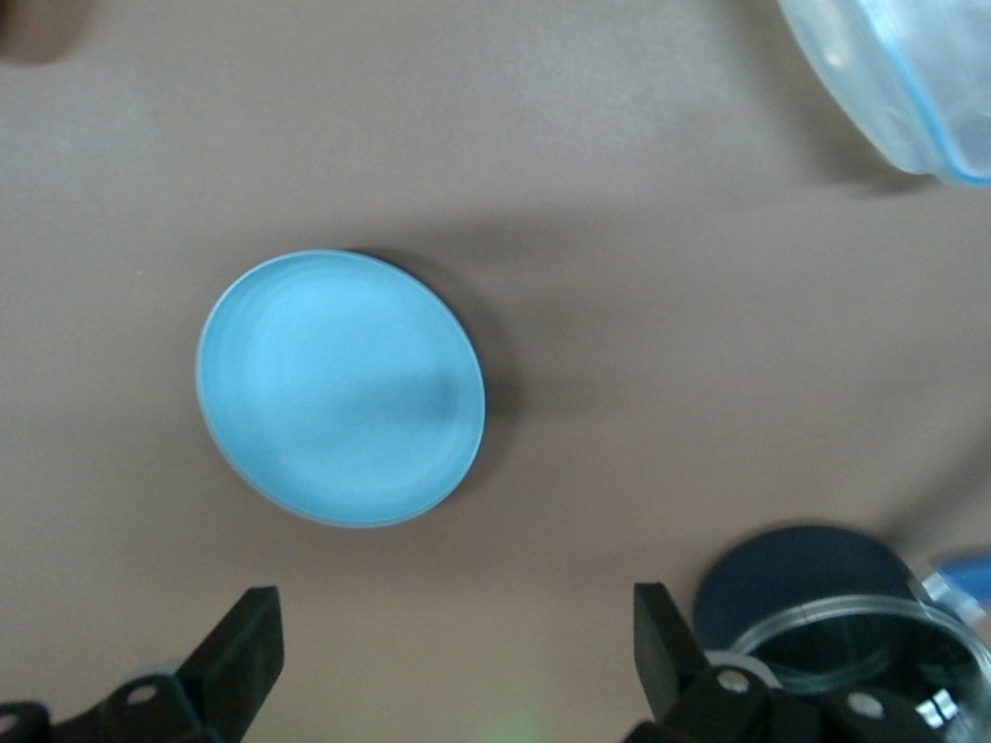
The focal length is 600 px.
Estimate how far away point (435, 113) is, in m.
0.361
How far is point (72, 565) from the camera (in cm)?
51.7
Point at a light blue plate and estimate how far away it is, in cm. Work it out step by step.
Position in the image: (338, 375)
Opposite edges: (198, 388), (482, 388)
Size in the image = 482 − 198 = 284 px
Actual size ≈ 20.2 cm
Distance from the camera = focal length × actual size / size in the image = 600 × 20.2 / 284 = 42.7 cm
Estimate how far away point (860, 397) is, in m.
0.389
